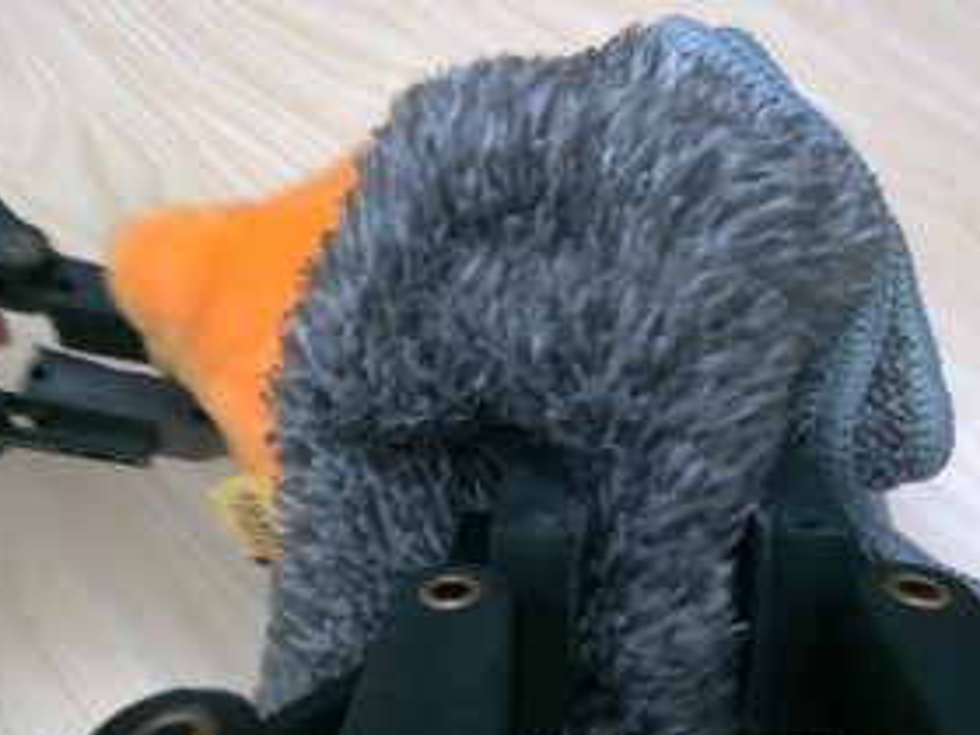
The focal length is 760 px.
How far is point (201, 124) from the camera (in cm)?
28.4
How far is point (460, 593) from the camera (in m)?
0.073
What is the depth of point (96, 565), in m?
0.217
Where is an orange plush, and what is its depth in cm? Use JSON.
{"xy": [208, 337], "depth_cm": 14.2}
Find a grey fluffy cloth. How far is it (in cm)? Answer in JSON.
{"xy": [610, 271], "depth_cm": 7.7}
